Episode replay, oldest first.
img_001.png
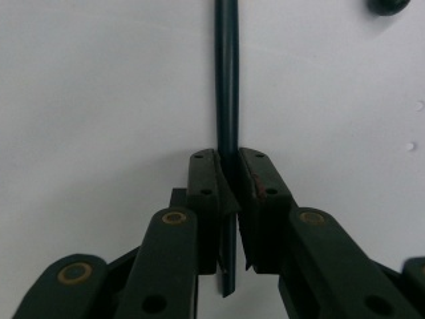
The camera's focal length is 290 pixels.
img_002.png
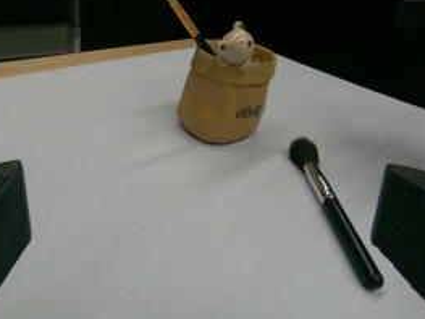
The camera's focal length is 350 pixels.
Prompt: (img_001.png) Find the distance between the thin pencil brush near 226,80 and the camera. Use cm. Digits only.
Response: 9.7

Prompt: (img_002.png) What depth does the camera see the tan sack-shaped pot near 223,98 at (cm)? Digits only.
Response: 30.8

